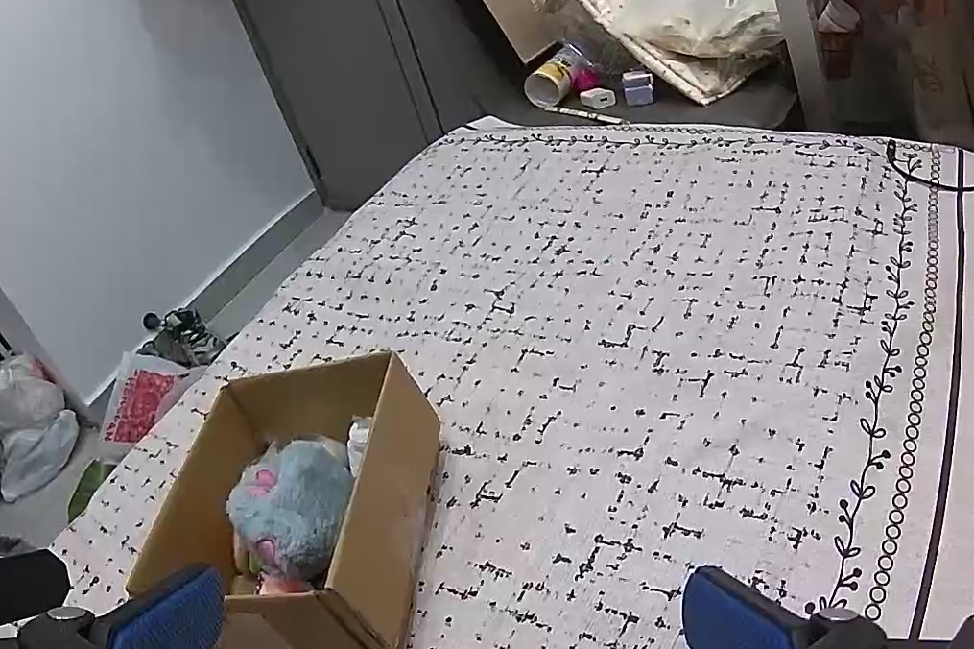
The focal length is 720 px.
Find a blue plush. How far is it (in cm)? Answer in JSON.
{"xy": [288, 502], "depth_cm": 42.1}
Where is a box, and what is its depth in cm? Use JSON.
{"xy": [352, 624], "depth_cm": 37.3}
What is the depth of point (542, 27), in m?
1.030
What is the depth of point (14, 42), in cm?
117.8
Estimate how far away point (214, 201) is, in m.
1.715
